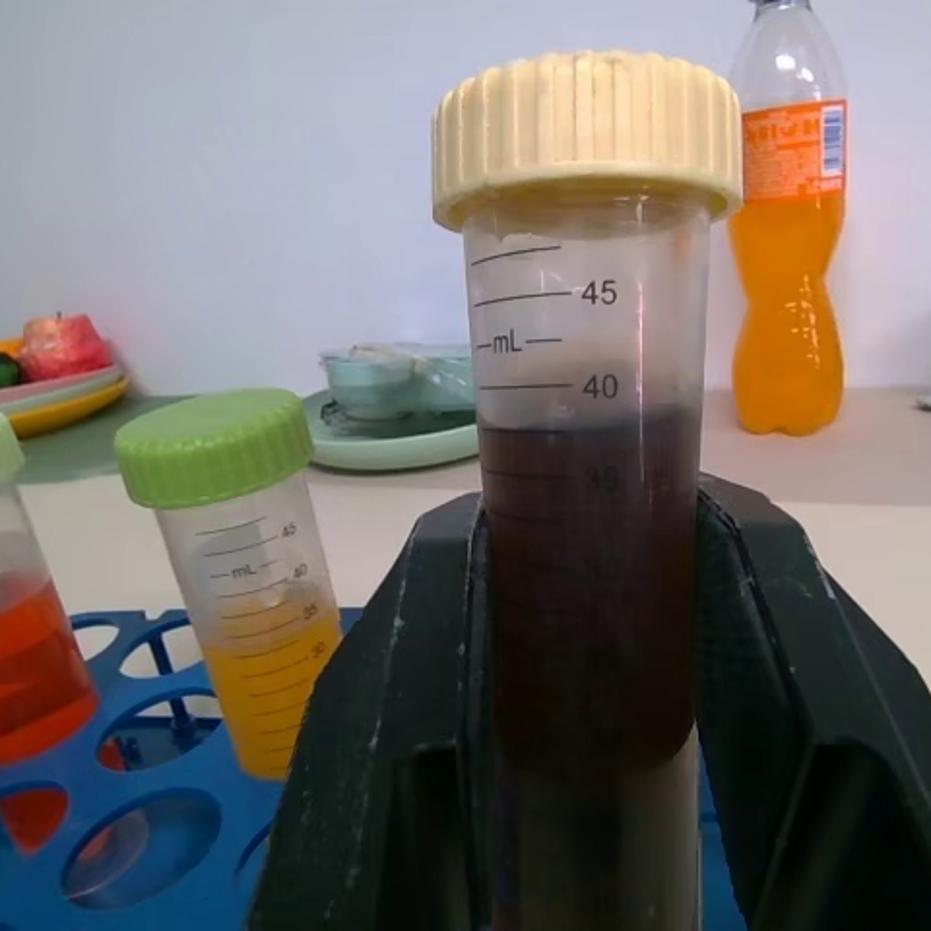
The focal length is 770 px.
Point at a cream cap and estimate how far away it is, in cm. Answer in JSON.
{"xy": [584, 115], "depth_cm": 6.9}
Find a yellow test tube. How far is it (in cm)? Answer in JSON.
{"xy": [214, 464], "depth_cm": 12.2}
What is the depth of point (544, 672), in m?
0.083
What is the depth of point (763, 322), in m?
0.421
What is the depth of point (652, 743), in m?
0.085
